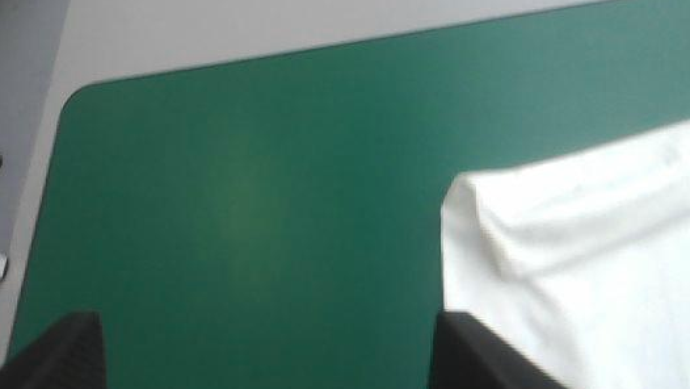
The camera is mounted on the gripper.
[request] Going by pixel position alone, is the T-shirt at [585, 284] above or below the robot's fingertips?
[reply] above
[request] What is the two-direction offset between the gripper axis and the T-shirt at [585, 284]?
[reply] 18.3 cm right / 11.3 cm down
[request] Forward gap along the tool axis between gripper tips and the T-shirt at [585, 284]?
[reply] about 22.6 cm
